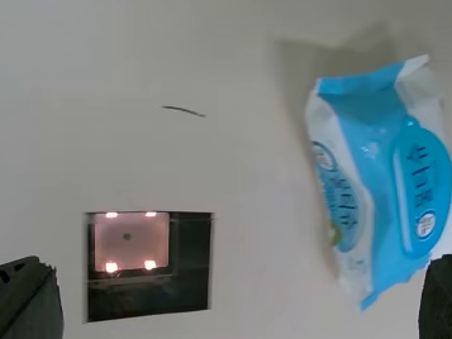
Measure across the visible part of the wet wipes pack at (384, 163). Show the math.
True size ≈ 12.4 cm
Opposite edges: (365, 73), (409, 277)
Size in the image = √((409 - 365)² + (277 - 73)²) = 209 px
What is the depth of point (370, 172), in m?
0.27
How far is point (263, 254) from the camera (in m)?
0.31
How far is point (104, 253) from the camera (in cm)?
26.7
